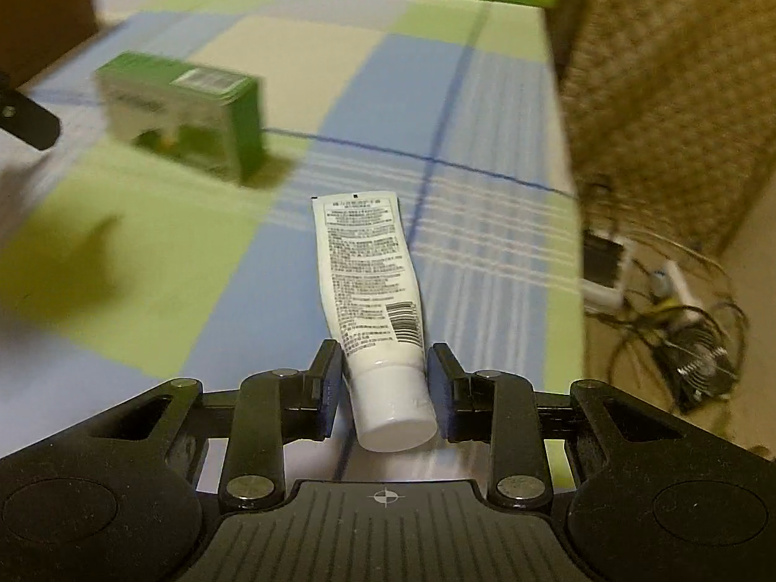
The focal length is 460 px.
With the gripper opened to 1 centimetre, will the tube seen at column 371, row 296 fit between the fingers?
No.
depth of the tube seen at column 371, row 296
15.9 centimetres.
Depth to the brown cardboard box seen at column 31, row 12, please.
29.4 centimetres.
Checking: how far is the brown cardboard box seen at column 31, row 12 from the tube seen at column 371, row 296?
41.8 centimetres.
